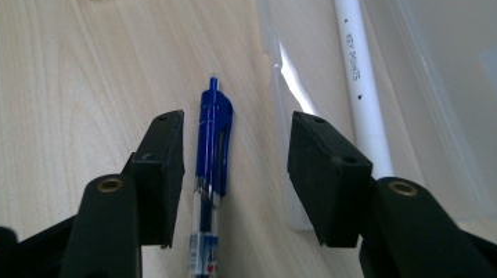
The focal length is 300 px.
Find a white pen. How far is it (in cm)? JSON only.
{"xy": [359, 62], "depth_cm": 15.3}
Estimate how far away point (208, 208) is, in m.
0.127
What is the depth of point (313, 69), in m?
0.165
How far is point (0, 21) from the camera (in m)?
0.176
